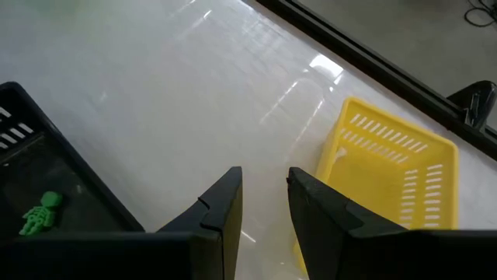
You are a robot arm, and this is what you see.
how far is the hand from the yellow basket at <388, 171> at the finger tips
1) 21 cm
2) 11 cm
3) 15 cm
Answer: 1
